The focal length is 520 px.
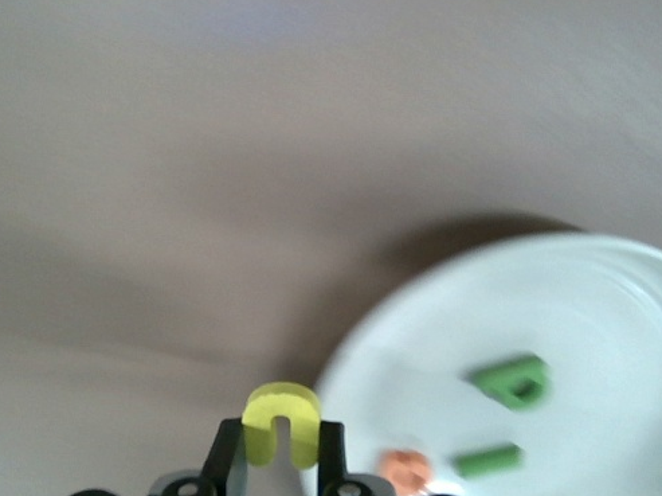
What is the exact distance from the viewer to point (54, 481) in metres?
0.239

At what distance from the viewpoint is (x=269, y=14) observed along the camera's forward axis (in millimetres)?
180

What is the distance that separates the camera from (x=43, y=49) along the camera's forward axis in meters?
0.176

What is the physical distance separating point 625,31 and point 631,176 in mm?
57

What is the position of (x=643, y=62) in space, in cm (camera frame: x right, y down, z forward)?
(11.9, -7.0, 20.0)

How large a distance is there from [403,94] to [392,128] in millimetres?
13

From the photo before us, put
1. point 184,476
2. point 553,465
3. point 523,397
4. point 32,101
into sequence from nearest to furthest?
point 184,476 → point 32,101 → point 523,397 → point 553,465

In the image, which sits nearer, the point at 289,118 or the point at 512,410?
the point at 289,118

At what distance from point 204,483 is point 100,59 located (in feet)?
0.471

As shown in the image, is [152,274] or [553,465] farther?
[553,465]

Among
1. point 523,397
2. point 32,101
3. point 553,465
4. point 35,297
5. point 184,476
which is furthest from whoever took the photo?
point 553,465

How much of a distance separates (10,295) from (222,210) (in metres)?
0.093

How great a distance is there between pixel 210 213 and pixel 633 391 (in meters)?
0.211

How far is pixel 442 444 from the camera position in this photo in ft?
0.807

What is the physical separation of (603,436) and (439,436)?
8.3cm

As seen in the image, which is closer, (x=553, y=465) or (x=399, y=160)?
(x=399, y=160)

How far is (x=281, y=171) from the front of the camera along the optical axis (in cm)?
19.9

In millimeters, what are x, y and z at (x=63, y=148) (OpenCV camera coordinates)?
(-98, -36, 188)

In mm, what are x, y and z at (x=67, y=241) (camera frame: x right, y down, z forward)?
(-103, -3, 200)

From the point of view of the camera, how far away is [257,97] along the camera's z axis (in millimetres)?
189

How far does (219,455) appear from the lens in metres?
0.135

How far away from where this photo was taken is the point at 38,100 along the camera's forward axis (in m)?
0.181

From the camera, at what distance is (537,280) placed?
0.217 metres
